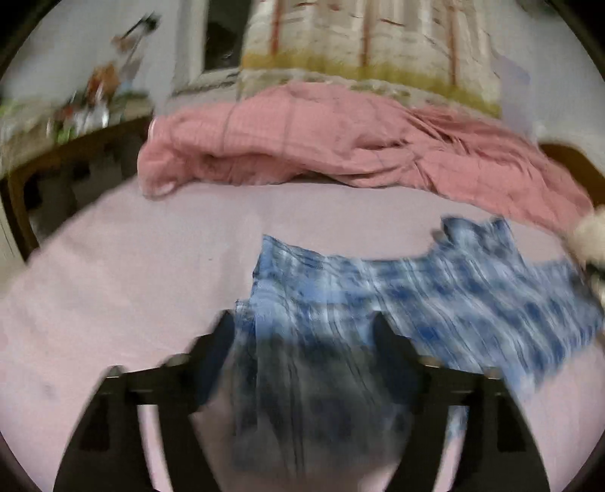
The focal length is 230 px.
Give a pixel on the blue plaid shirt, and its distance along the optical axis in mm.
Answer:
[435, 299], 191 mm

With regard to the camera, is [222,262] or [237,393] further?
[222,262]

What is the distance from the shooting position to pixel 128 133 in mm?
843

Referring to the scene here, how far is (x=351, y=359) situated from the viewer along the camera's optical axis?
0.15 meters

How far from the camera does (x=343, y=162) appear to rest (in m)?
0.45

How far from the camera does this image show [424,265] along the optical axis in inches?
9.31

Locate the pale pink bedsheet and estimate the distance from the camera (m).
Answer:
[132, 284], 0.205 m

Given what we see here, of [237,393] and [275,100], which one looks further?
[275,100]

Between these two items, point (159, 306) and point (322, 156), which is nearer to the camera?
point (159, 306)

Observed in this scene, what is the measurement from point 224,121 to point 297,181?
0.20m

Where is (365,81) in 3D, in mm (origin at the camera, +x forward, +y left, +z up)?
(827, -290, 782)

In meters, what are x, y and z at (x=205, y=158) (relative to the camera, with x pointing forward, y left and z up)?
(0.432, 0.203, 0.199)

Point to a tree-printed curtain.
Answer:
(371,49)

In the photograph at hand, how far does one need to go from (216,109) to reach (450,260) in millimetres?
484

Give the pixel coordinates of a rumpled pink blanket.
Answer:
(321,148)

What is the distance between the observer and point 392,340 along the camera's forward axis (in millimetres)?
87

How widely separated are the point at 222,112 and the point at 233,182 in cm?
15.8

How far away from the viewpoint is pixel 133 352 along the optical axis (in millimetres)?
139

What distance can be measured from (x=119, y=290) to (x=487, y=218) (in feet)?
2.15

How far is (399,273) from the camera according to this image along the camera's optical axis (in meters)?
0.23

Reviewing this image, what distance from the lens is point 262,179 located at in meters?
0.47
